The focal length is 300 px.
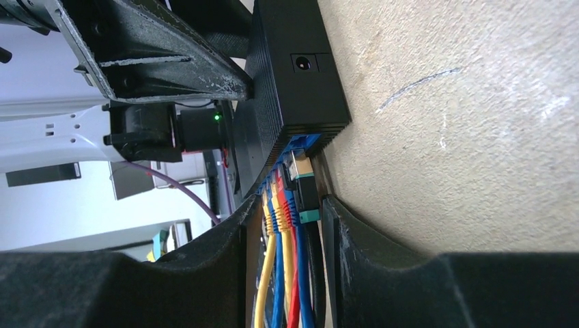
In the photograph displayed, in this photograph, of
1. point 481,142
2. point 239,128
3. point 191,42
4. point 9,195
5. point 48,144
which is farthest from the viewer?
point 9,195

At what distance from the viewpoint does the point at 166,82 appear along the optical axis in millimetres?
174

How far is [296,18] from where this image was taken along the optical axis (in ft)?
0.425

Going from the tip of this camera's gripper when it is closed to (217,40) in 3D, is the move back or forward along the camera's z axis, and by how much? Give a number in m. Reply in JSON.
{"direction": "forward", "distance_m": 0.040}

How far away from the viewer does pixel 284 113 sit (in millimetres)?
116

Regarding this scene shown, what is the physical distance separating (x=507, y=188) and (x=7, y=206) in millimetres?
3238

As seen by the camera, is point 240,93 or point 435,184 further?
point 240,93

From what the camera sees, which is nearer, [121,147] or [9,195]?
[121,147]

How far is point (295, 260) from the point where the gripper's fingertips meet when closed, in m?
0.021

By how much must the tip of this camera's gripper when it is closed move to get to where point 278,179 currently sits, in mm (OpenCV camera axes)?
(-7, -20, 13)

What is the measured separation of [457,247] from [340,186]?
6.5 centimetres

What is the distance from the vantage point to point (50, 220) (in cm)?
240.7

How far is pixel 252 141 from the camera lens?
177 mm

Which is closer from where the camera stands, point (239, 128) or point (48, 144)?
point (239, 128)

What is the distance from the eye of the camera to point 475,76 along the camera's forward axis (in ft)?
0.221

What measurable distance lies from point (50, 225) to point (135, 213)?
639 mm

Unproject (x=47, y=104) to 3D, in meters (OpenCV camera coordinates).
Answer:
(-0.550, -0.142, 0.650)

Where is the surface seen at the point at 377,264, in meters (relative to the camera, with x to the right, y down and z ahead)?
(0.017, 0.020, 0.062)

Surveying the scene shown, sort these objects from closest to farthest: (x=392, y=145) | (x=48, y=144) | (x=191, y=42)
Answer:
1. (x=392, y=145)
2. (x=191, y=42)
3. (x=48, y=144)

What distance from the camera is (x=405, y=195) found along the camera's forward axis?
0.096m

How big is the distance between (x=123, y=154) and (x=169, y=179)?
0.065 metres

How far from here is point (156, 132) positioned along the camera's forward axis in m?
0.378

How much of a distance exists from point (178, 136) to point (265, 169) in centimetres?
29.0

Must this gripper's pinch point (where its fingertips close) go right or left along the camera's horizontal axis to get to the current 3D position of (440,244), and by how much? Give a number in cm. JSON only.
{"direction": "right", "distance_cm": 4.4}

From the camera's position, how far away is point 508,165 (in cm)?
6.3

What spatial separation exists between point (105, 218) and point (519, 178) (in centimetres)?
300.9

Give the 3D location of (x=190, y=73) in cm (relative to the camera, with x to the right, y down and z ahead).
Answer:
(-5.8, -5.2, 16.3)
